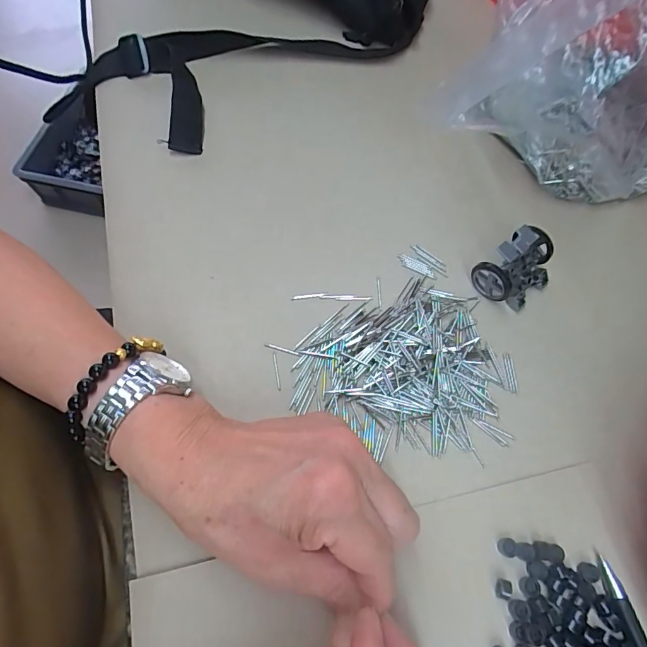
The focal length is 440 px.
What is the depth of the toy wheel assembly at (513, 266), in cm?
27.8
